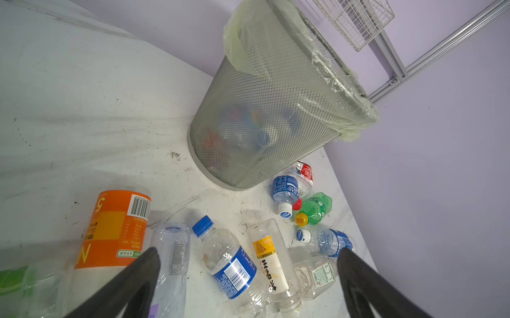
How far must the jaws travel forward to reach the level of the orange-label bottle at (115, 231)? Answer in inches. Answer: 3.0 inches.
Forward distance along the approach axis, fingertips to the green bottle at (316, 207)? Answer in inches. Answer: 11.9 inches.
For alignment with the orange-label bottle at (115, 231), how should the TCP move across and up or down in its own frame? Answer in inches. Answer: 5.8 inches left / 2.7 inches down.
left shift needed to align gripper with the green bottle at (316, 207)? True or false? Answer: False.
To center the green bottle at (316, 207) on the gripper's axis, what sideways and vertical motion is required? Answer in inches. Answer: 6.8 inches right / 9.3 inches down.
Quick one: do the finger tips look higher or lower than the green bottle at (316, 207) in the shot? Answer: Lower.
